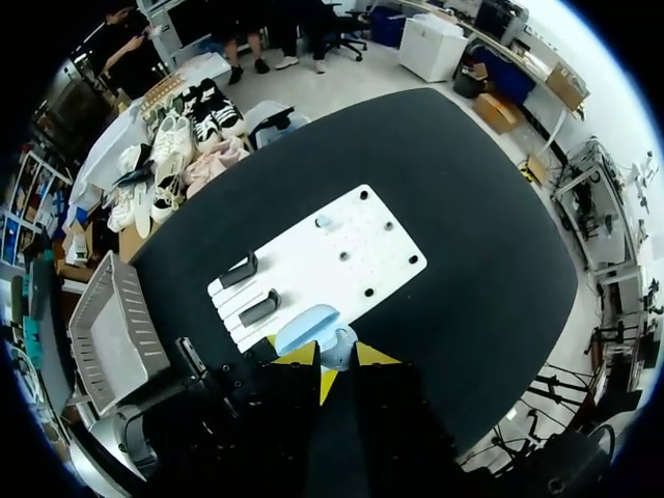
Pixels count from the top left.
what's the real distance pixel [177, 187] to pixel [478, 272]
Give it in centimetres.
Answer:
Approx. 86 cm.
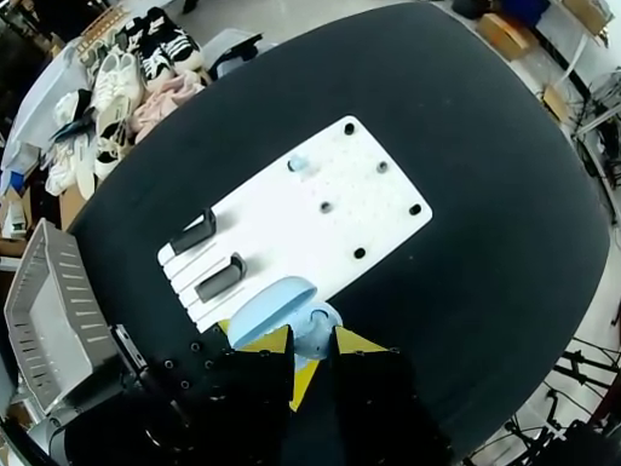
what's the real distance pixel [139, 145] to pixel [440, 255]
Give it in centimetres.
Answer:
Approx. 44 cm.
